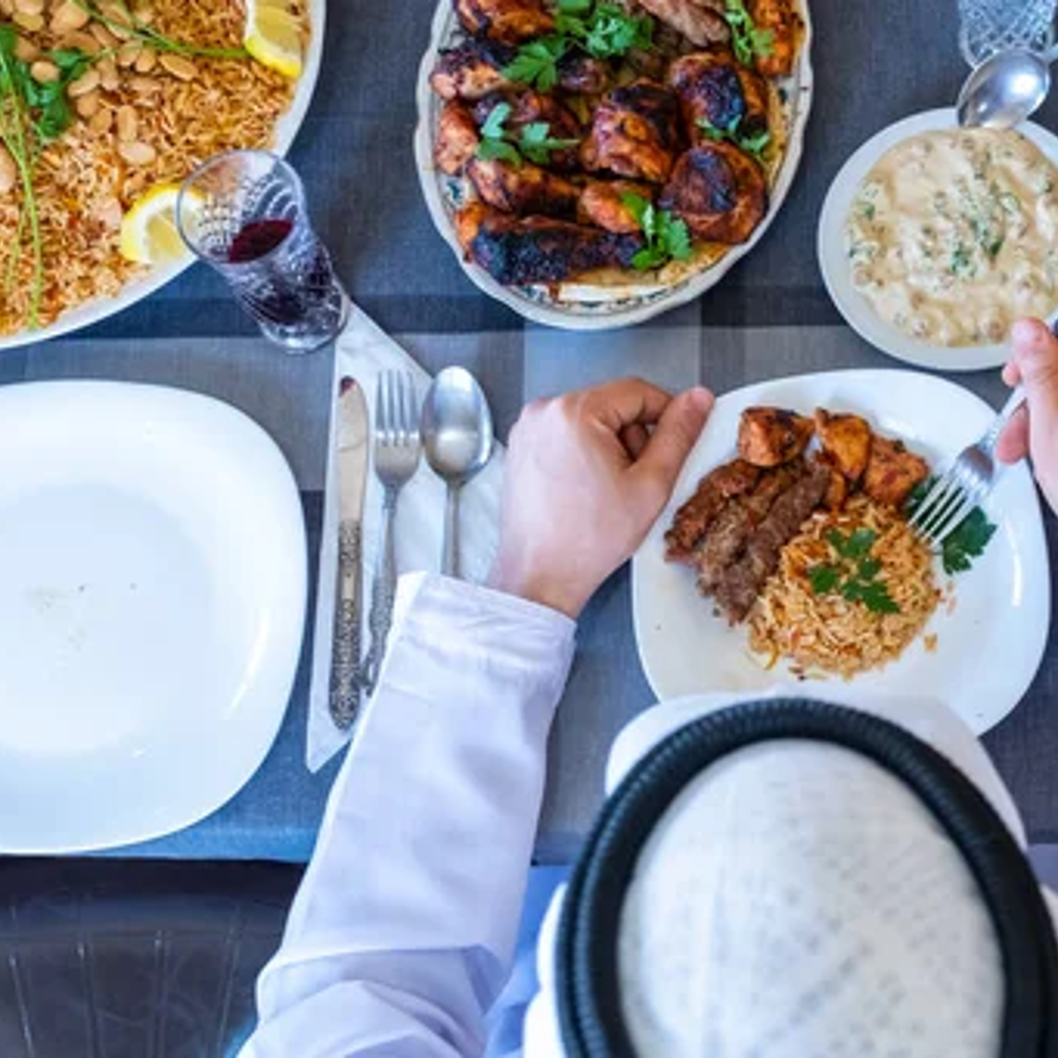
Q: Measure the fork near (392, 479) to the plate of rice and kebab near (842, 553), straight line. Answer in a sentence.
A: A string stretched from the fork near (392, 479) to the plate of rice and kebab near (842, 553) would measure 0.9 feet.
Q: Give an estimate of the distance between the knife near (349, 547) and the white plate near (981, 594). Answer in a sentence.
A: Between the knife near (349, 547) and the white plate near (981, 594), the distance is 1.3 feet.
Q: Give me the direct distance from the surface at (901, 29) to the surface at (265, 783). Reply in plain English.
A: Straight-line distance, the surface at (901, 29) to the surface at (265, 783): 2.0 feet.
